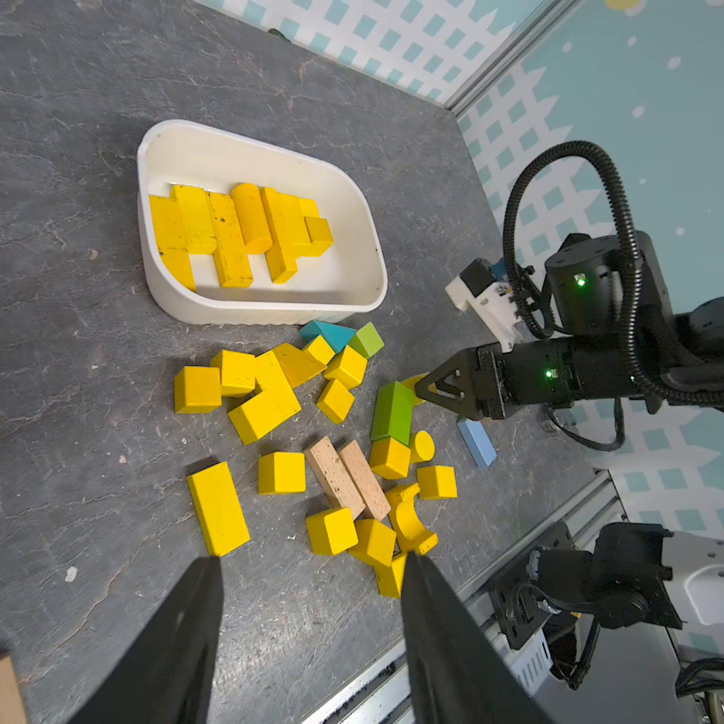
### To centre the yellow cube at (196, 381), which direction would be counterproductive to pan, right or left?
right

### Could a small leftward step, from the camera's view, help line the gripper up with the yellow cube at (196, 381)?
yes

